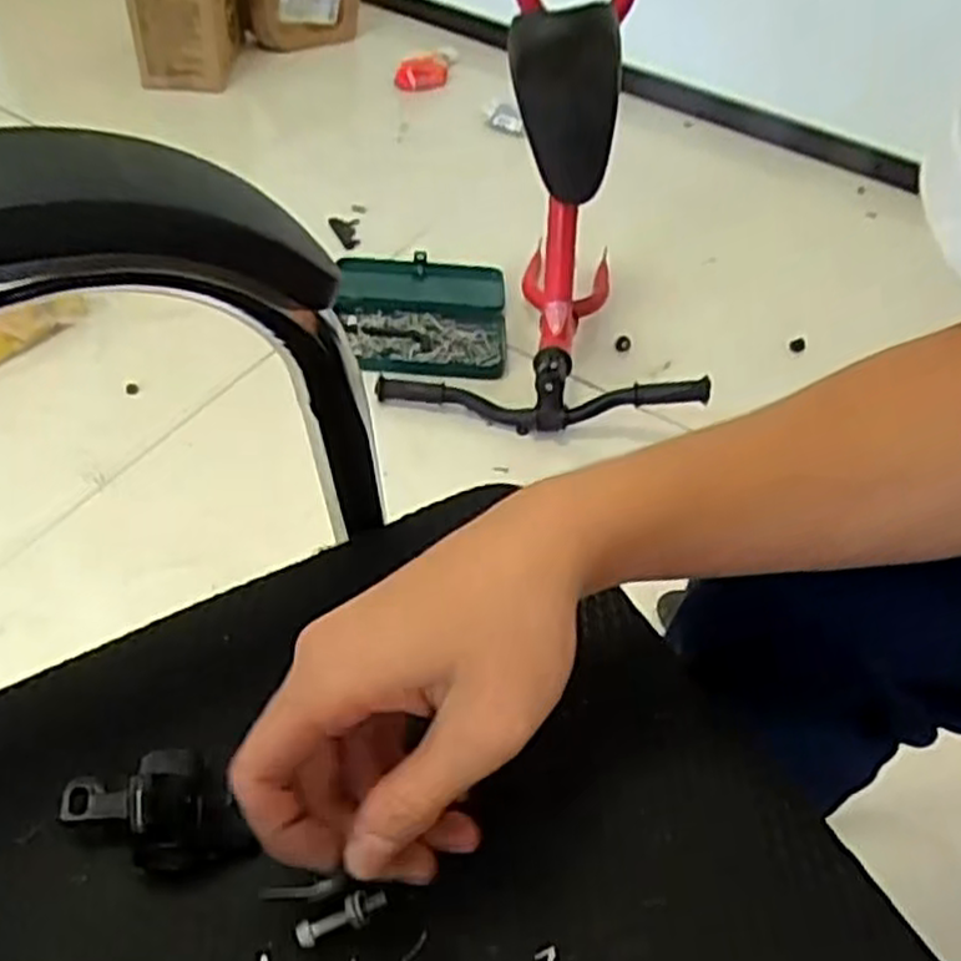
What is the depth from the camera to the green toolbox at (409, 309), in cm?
124.1
